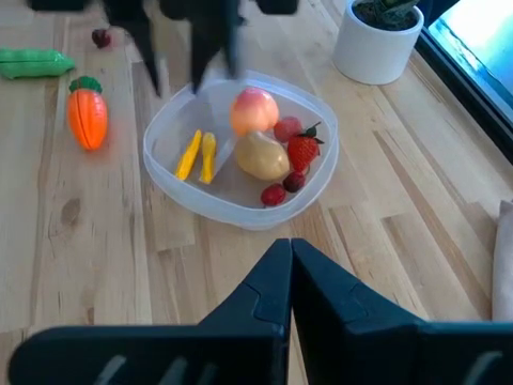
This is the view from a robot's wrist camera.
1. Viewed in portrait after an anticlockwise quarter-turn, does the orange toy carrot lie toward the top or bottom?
Bottom
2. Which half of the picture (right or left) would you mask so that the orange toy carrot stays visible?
Right
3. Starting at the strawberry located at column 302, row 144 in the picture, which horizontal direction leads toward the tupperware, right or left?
Left
